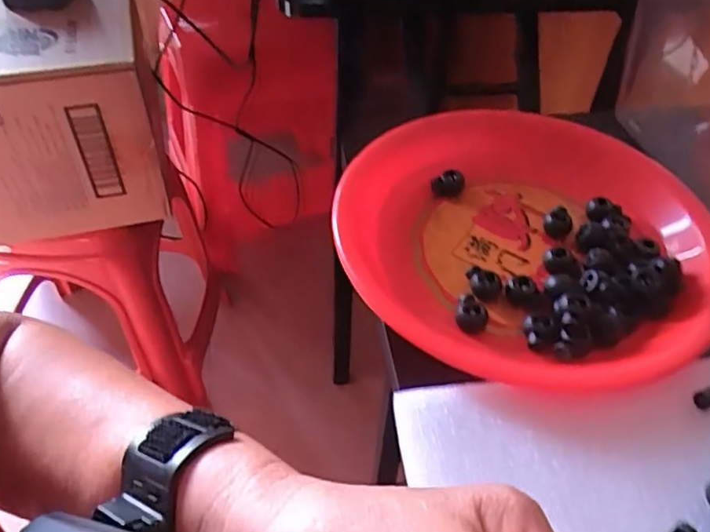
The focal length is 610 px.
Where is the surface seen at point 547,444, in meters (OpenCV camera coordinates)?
(0.090, 0.083, 0.283)

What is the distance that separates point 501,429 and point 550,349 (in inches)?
2.30

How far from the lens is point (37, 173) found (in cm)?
69.9

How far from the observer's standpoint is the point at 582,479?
275 mm

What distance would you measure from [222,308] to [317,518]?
1.09 m

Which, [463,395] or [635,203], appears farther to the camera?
[635,203]

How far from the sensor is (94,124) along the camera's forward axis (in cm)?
67.2

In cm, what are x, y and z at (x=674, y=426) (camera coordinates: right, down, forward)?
(15.4, 7.8, 29.2)

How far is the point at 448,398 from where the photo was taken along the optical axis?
0.30 meters

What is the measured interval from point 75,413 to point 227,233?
3.278ft

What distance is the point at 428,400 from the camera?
0.30 m

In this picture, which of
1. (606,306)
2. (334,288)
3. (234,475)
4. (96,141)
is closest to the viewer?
(234,475)

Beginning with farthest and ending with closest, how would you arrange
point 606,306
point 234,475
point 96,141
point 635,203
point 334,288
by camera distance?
point 334,288 → point 96,141 → point 635,203 → point 606,306 → point 234,475

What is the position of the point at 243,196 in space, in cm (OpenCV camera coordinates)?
(-21.2, -13.3, 117.0)

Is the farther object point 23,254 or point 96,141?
point 23,254

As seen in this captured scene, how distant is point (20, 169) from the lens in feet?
2.27

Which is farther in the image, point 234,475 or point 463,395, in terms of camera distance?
point 463,395

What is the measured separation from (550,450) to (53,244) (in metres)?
0.71

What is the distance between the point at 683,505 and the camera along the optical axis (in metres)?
0.26

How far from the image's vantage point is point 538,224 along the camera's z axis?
15.51 inches

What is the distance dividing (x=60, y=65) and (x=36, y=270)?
1.001 ft

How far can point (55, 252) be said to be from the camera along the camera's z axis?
80.3 centimetres

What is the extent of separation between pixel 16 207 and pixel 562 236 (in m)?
0.63
